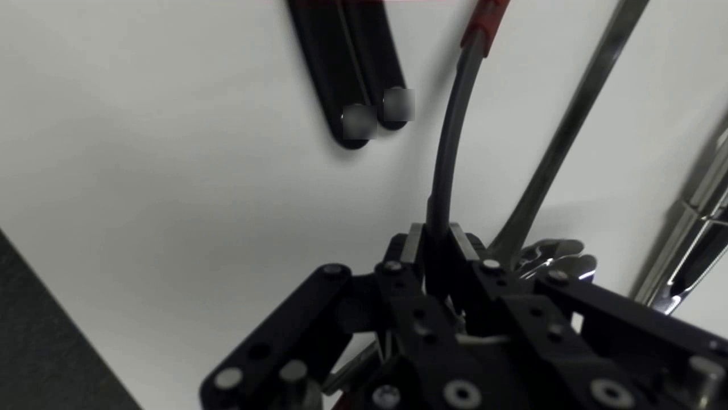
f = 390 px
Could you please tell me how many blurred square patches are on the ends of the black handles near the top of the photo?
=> There are two blurred square patches.
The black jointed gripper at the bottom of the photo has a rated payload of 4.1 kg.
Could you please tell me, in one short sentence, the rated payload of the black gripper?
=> The black gripper's rated payload is 4.1 kg.
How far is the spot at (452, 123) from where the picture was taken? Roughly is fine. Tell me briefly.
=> It's roughly 16 cm from the lens.
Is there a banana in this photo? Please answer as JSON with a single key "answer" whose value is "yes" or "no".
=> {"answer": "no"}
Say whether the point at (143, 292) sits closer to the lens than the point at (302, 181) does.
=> No
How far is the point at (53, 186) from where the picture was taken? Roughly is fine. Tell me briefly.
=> That's 26 cm.
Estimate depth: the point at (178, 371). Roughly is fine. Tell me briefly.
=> It's roughly 34 cm from the lens.
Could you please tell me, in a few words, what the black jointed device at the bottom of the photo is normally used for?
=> Gripping and holding objects
